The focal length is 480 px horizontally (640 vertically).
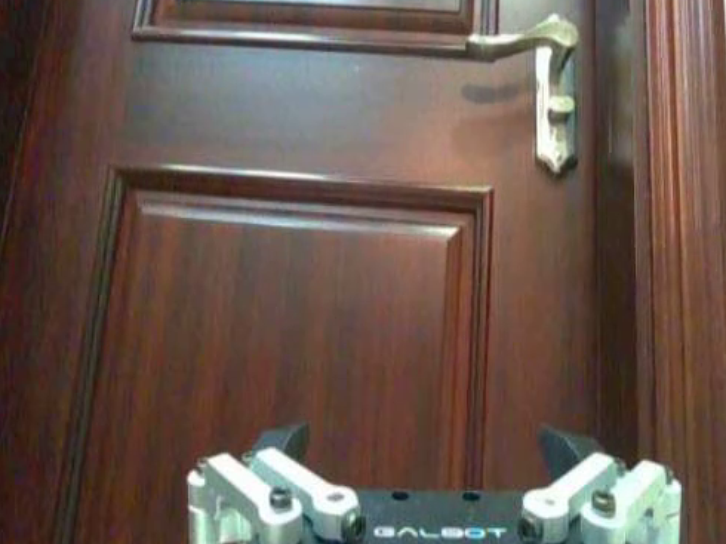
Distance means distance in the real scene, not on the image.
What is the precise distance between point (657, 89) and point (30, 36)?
70.3cm

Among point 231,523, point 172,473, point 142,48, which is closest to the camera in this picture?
point 231,523

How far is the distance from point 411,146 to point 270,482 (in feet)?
1.467

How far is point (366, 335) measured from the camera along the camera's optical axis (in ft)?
1.737

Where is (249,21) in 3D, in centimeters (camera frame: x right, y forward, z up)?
(-14.0, 61.3, 23.5)

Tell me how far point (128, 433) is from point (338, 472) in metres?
0.235

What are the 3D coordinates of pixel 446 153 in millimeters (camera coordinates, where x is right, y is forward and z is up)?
(98, 552, 103)

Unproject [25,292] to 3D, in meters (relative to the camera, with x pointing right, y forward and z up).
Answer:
(-0.384, 0.580, -0.018)

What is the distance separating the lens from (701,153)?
1.304 ft

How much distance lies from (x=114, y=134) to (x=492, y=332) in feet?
1.579

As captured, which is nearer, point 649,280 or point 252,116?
point 649,280

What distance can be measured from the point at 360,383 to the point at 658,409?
0.285 metres

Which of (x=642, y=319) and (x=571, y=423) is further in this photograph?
(x=571, y=423)

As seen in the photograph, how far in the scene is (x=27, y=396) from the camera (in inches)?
22.08

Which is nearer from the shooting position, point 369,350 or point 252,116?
point 369,350

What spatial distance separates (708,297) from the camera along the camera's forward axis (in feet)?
1.232

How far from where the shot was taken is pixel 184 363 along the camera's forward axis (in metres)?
0.550

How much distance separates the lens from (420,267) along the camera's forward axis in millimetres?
534

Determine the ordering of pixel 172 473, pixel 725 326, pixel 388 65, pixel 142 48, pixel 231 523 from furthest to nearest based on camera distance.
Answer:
pixel 142 48, pixel 388 65, pixel 172 473, pixel 725 326, pixel 231 523

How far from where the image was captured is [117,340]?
0.563 meters

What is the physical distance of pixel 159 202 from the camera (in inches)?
23.06

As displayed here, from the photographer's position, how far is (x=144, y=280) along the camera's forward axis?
1.873 feet

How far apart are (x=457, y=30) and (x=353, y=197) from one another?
0.201m
